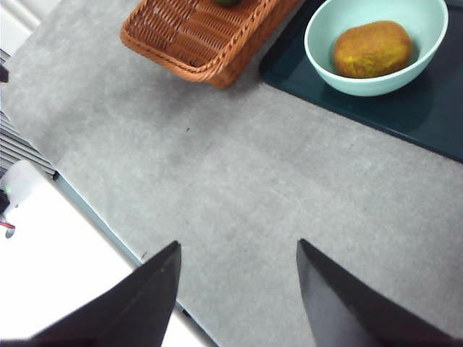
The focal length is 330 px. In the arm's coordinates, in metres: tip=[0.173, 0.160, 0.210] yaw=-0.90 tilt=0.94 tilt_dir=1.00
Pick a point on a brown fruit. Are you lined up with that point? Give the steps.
Brown fruit: pixel (372, 48)
Where the gripper would land, going straight down: (326, 306)
Error right in the picture: about 0.078 m
Error up in the picture: about 0.210 m
Picture right, in the arm's axes = (cos(yaw), sin(yaw)) = (cos(-0.90), sin(-0.90)) = (0.622, -0.783)
Picture up, in the arm's axes = (-sin(yaw), cos(yaw)) = (0.783, 0.622)
Move = error right * picture right + error up * picture up = 0.078 * (0.622, -0.783) + 0.210 * (0.783, 0.622) = (0.213, 0.070) m
Target = tip + move = (0.173, 0.160) + (0.213, 0.070) = (0.386, 0.230) m
Distance to move = sqrt(0.213^2 + 0.070^2) = 0.224 m
Lined up (within 0.02 m)? 0.224 >= 0.02, so no
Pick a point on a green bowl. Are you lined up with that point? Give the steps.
Green bowl: pixel (329, 61)
Where the gripper would land, going straight down: (326, 306)
Error right in the picture: about 0.039 m
Error up in the picture: about 0.232 m
Picture right, in the arm's axes = (cos(yaw), sin(yaw)) = (cos(-0.90), sin(-0.90)) = (0.622, -0.783)
Picture up, in the arm's axes = (-sin(yaw), cos(yaw)) = (0.783, 0.622)
Move = error right * picture right + error up * picture up = 0.039 * (0.622, -0.783) + 0.232 * (0.783, 0.622) = (0.206, 0.114) m
Target = tip + move = (0.173, 0.160) + (0.206, 0.114) = (0.379, 0.274) m
Distance to move = sqrt(0.206^2 + 0.114^2) = 0.235 m
Lined up (within 0.02 m)? 0.235 >= 0.02, so no
